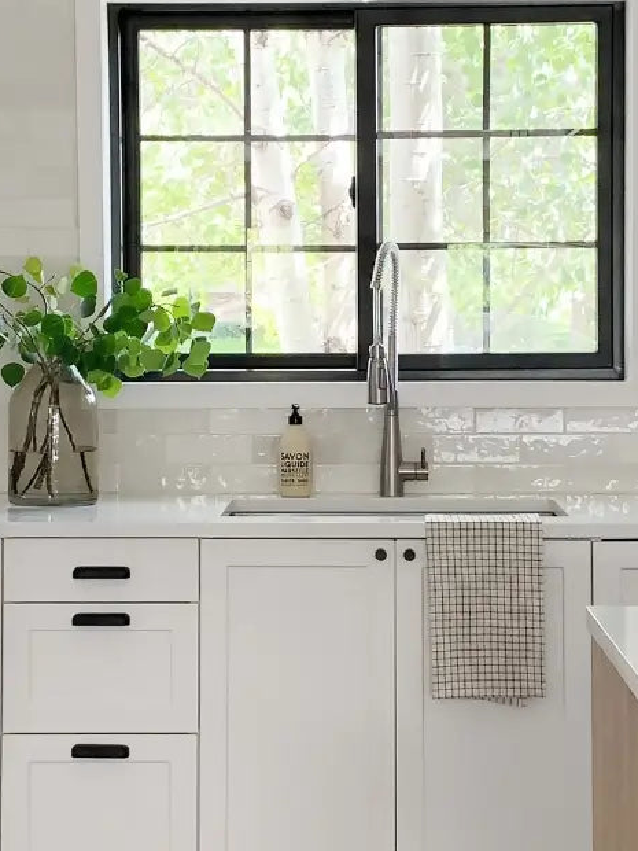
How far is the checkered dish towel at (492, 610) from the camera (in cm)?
405.9
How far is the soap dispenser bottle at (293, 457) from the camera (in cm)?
461.7
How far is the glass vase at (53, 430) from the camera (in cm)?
444.9
